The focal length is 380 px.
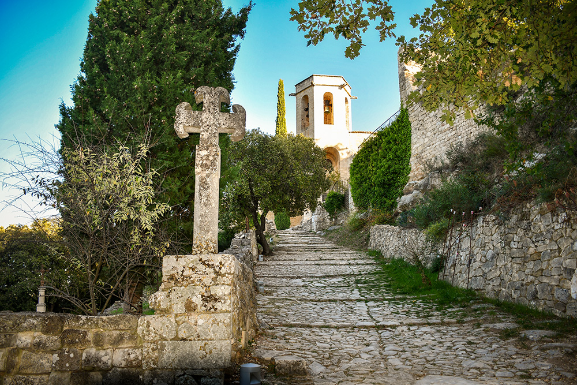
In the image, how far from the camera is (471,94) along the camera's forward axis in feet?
13.1

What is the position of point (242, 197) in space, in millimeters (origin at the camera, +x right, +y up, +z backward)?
(-1839, -208, -15180)

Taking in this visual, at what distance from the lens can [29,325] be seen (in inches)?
139

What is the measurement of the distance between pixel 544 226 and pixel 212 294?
17.9 feet

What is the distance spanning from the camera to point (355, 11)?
3.99 m

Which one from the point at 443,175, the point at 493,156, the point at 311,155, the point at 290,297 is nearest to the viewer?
the point at 290,297

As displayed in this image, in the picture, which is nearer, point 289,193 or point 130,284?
point 130,284

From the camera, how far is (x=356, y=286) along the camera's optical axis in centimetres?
1004

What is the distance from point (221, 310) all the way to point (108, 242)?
1.94 metres

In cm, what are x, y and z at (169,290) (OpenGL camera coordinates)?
(-117, -97, -375)

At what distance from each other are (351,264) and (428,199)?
3.49 m

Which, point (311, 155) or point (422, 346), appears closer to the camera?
point (422, 346)

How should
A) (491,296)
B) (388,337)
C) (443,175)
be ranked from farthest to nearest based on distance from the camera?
(443,175) → (491,296) → (388,337)

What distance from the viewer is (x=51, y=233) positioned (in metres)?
5.62

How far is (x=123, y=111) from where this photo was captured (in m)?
6.36

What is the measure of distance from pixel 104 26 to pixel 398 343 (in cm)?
741

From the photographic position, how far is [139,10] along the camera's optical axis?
7.08 metres

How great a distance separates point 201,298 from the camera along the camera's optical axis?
376 cm

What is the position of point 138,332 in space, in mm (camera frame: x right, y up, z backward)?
(-1428, -1337, -3611)

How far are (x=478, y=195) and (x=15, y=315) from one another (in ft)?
28.0

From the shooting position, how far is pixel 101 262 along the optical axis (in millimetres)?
4637

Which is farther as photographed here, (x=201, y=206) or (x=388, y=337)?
(x=388, y=337)

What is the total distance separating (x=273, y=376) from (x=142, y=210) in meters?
2.57
